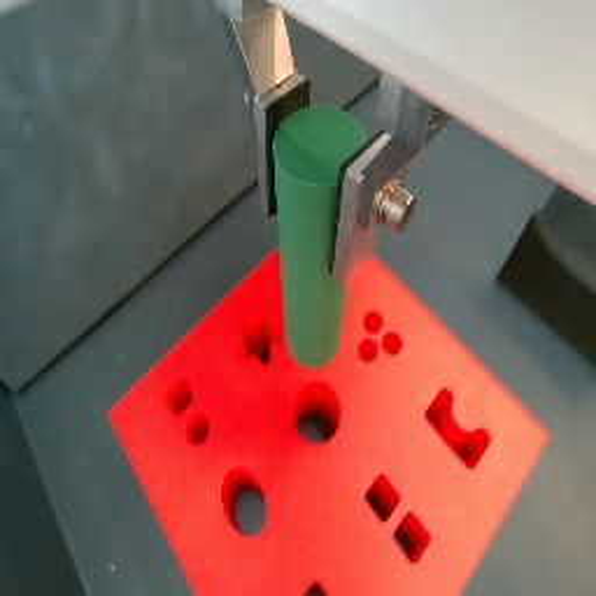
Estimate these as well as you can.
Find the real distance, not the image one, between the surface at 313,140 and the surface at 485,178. I'd say 37.7 centimeters.
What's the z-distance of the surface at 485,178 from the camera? 42.6 centimeters, roughly.
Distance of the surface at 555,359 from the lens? 33.1 centimeters or so.
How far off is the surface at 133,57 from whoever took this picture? Maybe 35.3 centimeters.
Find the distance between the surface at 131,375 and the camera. The surface at 131,375 sits about 34.2 centimeters away.
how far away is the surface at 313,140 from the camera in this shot 12.7 centimeters or so.
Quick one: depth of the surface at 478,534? 23.1 centimeters from the camera.
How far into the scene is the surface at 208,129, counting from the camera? 39.7 centimeters, roughly.
